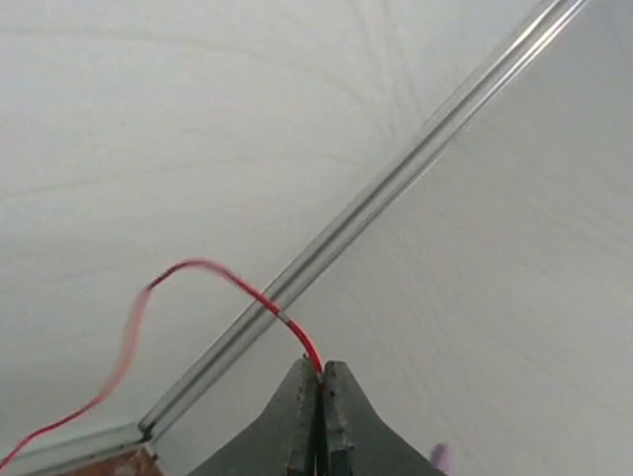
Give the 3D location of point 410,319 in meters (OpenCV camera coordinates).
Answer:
(0.114, 0.099, 0.813)

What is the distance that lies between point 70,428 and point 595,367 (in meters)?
0.607

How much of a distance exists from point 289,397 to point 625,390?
0.691m

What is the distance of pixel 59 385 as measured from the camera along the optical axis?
2.220ft

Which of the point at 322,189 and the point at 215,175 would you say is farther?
the point at 322,189

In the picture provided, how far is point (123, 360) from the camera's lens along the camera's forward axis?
738 millimetres

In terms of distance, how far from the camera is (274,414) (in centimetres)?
10.6

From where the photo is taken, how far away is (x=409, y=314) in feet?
2.671

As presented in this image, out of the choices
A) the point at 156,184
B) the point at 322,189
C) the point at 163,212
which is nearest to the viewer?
the point at 156,184

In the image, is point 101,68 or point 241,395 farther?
point 241,395

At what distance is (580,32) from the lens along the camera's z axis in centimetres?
76.3

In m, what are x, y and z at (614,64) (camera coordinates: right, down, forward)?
(0.325, -0.187, 0.744)

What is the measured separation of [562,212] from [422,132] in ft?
0.599

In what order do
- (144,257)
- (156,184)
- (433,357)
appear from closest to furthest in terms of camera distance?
(156,184), (144,257), (433,357)

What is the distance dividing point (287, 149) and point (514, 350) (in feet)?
1.161

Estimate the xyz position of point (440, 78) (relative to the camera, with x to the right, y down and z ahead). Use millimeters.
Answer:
(130, -166, 723)

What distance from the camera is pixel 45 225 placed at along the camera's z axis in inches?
18.37

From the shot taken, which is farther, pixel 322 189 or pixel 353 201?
pixel 353 201

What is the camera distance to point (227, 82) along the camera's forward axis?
479 millimetres

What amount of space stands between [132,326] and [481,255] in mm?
398

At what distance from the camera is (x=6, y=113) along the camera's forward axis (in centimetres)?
37.3

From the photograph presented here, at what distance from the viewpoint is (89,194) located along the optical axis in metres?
0.474

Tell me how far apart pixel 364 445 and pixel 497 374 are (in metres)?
0.712
